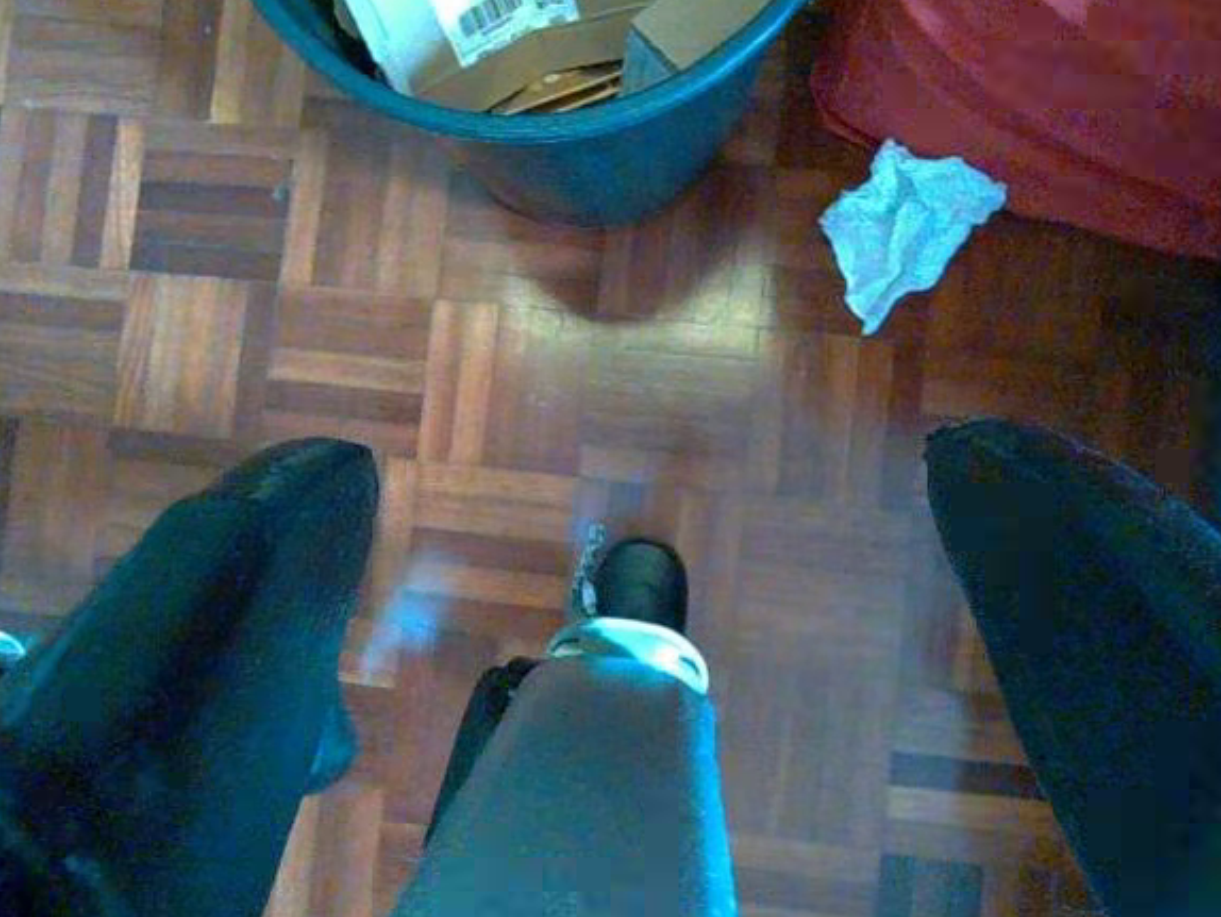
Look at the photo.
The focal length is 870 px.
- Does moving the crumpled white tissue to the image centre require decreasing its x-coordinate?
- yes
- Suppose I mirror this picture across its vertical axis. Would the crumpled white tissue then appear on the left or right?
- left
